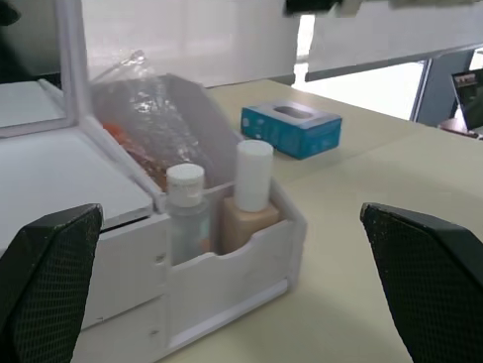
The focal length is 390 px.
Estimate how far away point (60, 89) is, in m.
0.268
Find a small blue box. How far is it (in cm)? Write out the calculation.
Pixel: (291, 127)
Edge pixels: (240, 114), (339, 143)
Apparent size = sqrt((339 - 240)^2 + (143 - 114)^2) = 103 px
Actual size ≈ 14.9 cm
Depth = focal length * actual size / apparent size = 390 * 14.9 / 103 = 56.4 cm
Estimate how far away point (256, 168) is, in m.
0.260
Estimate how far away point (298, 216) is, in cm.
27.9
